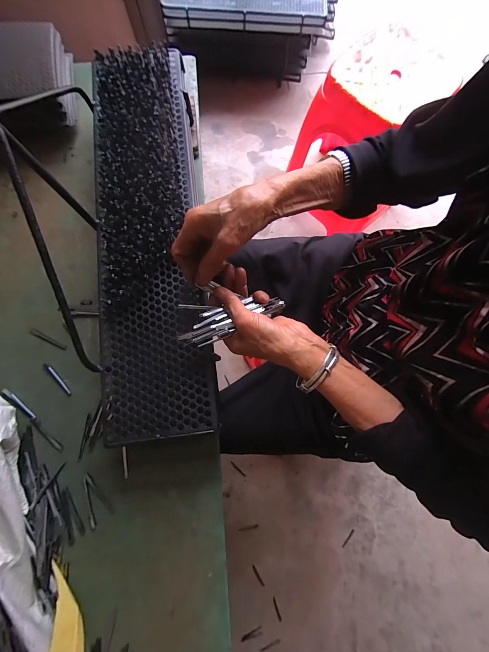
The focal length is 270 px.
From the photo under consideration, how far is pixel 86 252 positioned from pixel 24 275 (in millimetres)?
113

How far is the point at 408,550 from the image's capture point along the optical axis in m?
0.89

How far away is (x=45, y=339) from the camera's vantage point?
0.41m

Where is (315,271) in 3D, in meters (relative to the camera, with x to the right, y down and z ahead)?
(0.128, -0.099, 0.484)

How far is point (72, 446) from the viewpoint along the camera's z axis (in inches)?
15.03

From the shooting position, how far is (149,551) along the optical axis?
367 millimetres

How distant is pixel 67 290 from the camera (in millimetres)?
426

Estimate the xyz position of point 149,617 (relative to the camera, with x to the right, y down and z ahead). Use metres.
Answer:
(-0.125, 0.381, 0.349)

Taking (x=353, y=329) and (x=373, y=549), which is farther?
(x=373, y=549)

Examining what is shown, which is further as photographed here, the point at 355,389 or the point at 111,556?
the point at 111,556

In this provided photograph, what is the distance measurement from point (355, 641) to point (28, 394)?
1.20 metres

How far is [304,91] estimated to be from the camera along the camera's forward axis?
1.30 meters

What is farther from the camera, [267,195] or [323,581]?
[323,581]

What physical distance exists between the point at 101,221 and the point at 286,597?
118.9 centimetres

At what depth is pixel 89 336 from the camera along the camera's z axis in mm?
412

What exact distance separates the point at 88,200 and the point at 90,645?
630 millimetres

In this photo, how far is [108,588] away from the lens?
0.35 meters

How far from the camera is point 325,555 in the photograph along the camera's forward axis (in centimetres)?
88.6

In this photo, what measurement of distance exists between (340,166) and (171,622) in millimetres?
615

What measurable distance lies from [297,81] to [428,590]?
2105 mm

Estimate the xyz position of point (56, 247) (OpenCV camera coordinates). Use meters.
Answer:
(-0.313, -0.131, 0.444)

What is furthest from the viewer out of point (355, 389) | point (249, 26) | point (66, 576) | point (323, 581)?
point (249, 26)

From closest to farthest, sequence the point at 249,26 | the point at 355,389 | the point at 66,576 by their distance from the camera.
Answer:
the point at 355,389 → the point at 66,576 → the point at 249,26
